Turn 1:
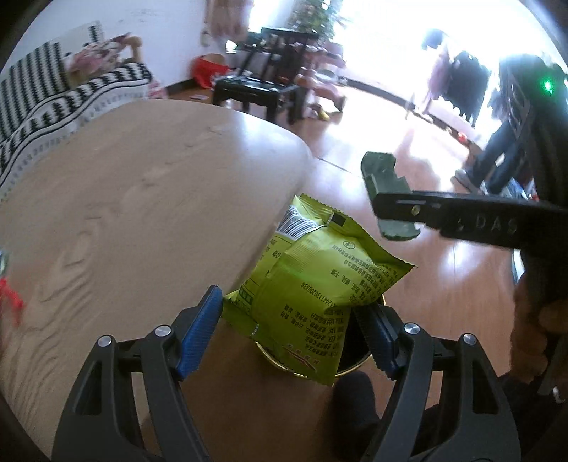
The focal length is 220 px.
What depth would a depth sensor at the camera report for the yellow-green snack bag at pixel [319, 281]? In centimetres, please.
The depth is 8.2 cm.

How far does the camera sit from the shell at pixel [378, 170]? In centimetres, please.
Depth: 16.7 cm.

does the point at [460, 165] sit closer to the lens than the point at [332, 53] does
No

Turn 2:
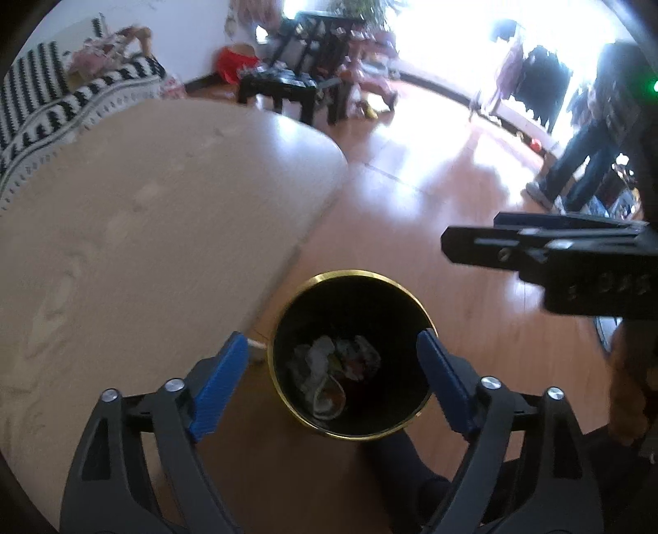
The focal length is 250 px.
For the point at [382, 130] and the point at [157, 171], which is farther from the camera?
It's the point at [382, 130].

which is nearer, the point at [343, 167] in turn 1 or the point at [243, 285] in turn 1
The point at [243, 285] in turn 1 is closest.

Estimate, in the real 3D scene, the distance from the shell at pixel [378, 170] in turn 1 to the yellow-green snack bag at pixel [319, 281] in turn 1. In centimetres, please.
I'd say 12.8 cm.

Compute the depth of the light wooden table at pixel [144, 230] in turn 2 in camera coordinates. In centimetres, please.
It's roughly 15.7 cm from the lens.

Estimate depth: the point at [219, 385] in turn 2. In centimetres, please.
I'd estimate 7.7 cm.

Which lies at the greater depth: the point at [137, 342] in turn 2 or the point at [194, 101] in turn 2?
The point at [194, 101] in turn 2 is further.

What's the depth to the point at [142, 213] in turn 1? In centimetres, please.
Depth: 17.5 cm.

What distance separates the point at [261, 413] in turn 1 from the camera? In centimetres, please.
Its depth is about 39.5 cm.

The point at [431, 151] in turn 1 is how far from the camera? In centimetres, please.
The depth is 151.8 cm.

